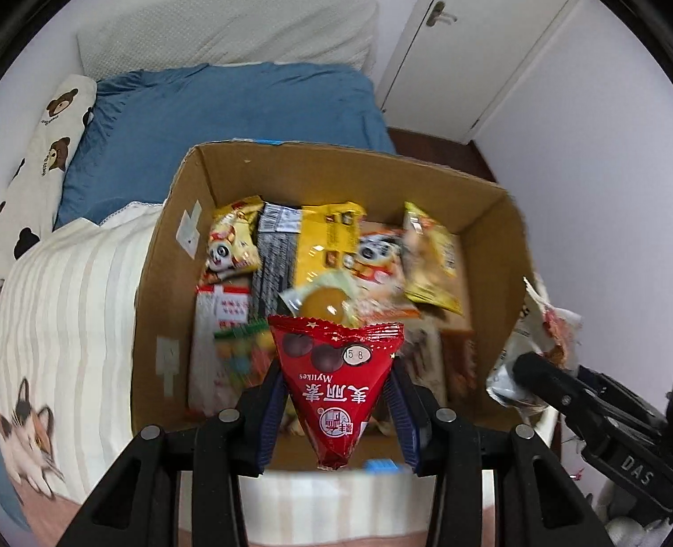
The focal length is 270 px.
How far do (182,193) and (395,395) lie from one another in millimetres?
216

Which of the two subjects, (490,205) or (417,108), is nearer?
(490,205)

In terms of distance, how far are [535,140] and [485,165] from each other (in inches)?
20.52

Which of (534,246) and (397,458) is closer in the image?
(397,458)

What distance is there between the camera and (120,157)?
2.241ft

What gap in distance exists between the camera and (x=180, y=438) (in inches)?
2.46

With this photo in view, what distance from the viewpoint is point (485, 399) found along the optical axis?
23.7cm

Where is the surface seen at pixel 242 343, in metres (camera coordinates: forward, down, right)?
(0.212, 0.057, -0.078)

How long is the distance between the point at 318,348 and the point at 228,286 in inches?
7.26

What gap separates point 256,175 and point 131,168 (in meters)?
0.81

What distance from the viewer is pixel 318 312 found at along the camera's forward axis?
215 millimetres

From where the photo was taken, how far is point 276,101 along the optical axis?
3.120 ft

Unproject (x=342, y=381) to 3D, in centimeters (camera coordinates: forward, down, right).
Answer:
(9.0, 3.8, 0.2)

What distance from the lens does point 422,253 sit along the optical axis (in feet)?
0.87

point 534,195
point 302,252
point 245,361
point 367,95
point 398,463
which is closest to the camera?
point 398,463

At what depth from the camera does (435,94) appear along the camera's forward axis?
1422 mm

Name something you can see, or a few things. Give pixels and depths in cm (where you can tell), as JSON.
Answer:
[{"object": "red triangular chocolate packet", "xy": [336, 381], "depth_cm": 9.0}, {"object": "white door", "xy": [466, 55]}, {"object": "open cardboard box", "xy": [168, 273], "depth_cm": 19.0}, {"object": "cream striped cover", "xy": [66, 301]}, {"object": "blue blanket", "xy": [227, 109], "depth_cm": 87.8}, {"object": "bear-print pillow", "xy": [43, 153]}]

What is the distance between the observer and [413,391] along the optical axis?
84 millimetres
